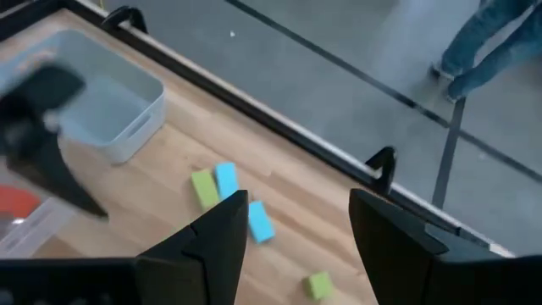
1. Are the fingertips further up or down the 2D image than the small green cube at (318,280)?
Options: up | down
up
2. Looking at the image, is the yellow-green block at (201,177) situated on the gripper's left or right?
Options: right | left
left
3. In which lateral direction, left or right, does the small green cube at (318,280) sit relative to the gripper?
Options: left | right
right
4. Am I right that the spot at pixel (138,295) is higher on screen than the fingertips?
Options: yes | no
no
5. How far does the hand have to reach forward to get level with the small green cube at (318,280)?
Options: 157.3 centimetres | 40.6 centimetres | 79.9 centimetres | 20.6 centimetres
20.6 centimetres
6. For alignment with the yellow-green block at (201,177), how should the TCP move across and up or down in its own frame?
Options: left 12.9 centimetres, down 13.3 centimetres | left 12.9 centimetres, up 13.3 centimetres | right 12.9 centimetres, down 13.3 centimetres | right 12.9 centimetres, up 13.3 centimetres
left 12.9 centimetres, down 13.3 centimetres
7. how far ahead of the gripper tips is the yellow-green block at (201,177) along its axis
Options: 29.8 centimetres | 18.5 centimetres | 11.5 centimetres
29.8 centimetres
